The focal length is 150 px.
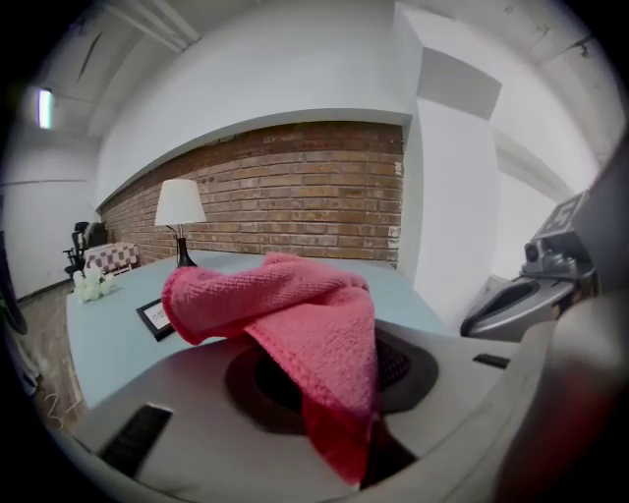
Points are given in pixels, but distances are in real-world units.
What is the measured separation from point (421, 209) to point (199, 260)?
3.215ft

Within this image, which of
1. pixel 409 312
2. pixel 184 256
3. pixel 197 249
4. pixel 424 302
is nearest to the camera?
pixel 409 312

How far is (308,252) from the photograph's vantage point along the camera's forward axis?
720 millimetres

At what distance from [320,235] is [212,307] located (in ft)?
2.101

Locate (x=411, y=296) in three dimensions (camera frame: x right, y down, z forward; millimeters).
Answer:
(249, 131, 361)

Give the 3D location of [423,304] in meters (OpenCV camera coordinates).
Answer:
(0.260, 0.141, 0.320)

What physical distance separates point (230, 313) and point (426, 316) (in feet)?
1.201

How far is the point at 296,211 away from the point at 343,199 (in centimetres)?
22.7

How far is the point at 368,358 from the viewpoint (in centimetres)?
6.2

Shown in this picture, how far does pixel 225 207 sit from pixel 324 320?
0.881 meters

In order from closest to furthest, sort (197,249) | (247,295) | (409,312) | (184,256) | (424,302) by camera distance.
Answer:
(247,295), (409,312), (424,302), (184,256), (197,249)

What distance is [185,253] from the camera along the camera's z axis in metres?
0.483

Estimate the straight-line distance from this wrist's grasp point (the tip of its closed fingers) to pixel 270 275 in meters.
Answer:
0.064

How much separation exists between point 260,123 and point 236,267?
659 mm

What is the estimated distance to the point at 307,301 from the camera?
0.084m

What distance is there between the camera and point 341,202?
0.655 meters

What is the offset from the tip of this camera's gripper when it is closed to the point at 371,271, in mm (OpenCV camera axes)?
(184, 34, 436)

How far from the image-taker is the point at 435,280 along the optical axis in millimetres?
487

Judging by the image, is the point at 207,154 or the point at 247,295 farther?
the point at 207,154

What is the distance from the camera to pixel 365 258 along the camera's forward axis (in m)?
0.692

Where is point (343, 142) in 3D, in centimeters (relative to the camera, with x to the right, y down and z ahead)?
(10.5, -49.1, 59.5)

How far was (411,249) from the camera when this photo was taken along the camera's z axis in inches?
21.31

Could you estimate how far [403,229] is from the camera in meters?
0.617

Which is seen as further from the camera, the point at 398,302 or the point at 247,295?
the point at 398,302

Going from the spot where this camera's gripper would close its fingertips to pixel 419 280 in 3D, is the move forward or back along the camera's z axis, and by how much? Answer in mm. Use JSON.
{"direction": "forward", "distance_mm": 388}

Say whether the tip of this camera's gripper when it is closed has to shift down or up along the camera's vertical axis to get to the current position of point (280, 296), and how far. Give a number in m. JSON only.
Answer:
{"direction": "up", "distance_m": 0.028}

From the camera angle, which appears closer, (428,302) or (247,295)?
(247,295)
